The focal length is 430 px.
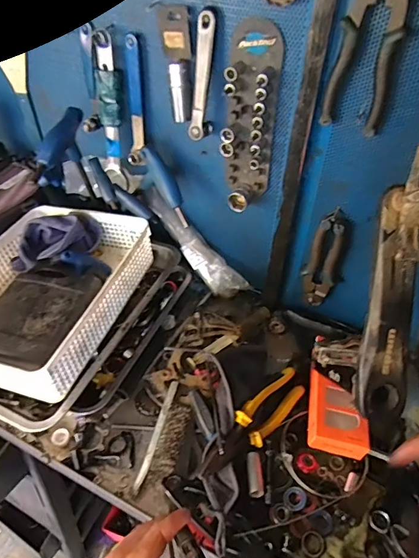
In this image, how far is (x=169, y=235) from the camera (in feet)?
2.640

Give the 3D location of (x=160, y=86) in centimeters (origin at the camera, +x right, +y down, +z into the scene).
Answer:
(-7.3, -28.8, 64.4)

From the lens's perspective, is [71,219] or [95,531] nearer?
[71,219]

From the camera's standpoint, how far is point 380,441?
628 millimetres

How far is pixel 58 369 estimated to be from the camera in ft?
1.811

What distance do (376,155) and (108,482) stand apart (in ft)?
1.859

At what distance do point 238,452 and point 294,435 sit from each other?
0.094m

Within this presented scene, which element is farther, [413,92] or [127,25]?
[127,25]

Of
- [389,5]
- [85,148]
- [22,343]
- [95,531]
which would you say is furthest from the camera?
[95,531]

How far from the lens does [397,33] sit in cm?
45.8

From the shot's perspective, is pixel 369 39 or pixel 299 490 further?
pixel 299 490

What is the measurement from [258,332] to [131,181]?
0.350 m

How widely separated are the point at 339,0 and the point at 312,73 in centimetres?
7.6

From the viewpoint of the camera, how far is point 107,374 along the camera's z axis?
680 millimetres

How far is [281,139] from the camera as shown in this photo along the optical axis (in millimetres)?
611

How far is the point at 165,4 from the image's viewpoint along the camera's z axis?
0.554 meters

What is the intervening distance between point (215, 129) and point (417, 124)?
0.905 ft

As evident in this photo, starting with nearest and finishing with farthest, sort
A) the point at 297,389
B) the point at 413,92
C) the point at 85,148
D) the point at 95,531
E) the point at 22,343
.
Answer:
the point at 413,92, the point at 22,343, the point at 297,389, the point at 85,148, the point at 95,531

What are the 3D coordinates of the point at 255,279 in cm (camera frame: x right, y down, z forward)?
(8.5, 0.2, 79.4)

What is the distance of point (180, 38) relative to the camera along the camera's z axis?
0.567 metres

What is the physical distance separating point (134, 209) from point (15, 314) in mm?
258

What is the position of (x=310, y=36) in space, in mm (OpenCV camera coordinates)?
(116, -279, 496)

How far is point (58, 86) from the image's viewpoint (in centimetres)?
75.2
